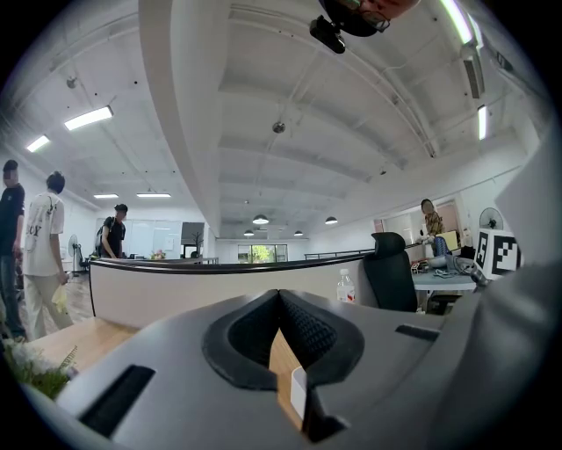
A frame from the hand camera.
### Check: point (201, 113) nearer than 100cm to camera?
nope

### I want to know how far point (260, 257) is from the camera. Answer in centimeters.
593.9cm

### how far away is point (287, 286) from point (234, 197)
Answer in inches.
191.5in

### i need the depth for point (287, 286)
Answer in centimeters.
56.8cm

